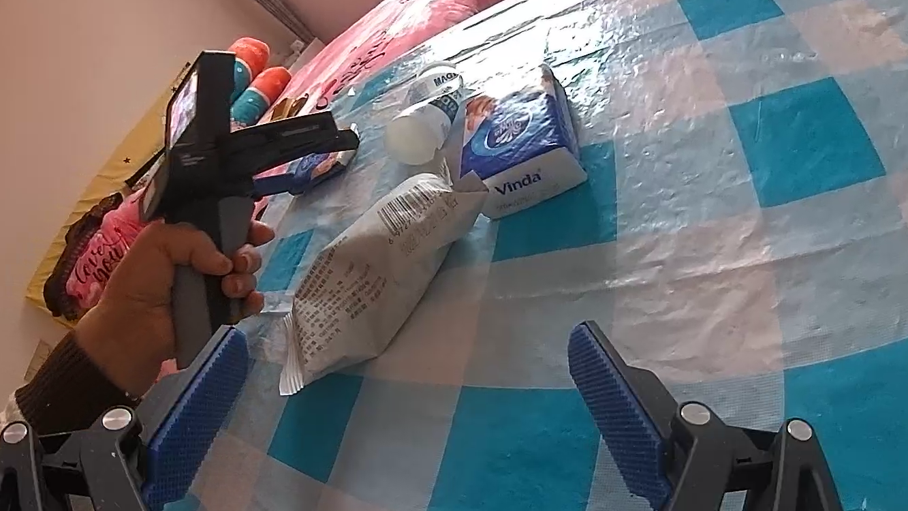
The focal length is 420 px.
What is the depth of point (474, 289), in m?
0.177
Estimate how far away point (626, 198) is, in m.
0.150
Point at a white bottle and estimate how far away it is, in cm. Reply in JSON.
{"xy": [417, 130], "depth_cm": 25.4}
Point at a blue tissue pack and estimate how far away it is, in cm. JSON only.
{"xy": [520, 142], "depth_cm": 17.4}
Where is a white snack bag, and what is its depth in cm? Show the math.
Pixel: (365, 284)
Edge pixels: (325, 247), (412, 309)
Span in the image = sqrt((412 - 325)^2 + (309 - 247)^2) = 107 px
Physical span ≈ 5.1 cm
Depth = focal length * physical span / span in the image = 420 * 5.1 / 107 = 20.0 cm
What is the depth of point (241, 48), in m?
2.104
